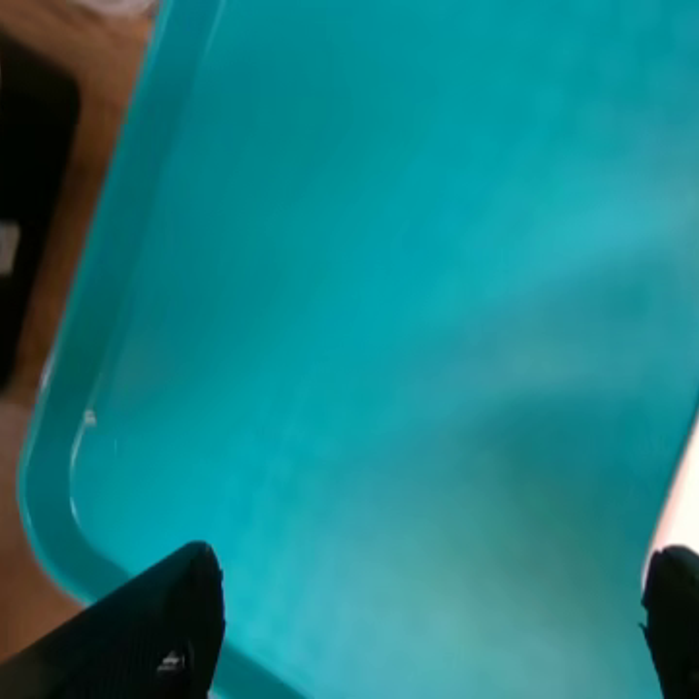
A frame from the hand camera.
fingertips to the tray at <389, 336>	15.3cm
